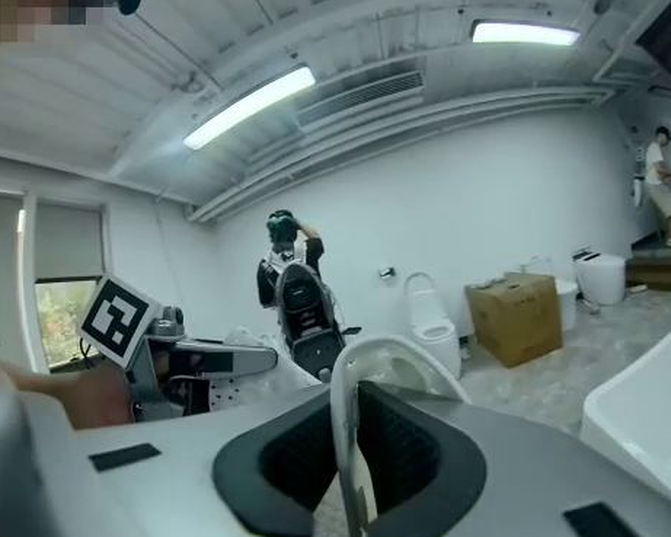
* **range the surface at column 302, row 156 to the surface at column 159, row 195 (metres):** 1.82
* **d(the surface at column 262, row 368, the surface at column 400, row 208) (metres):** 2.51
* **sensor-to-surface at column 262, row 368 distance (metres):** 0.22
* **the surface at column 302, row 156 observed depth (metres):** 2.31
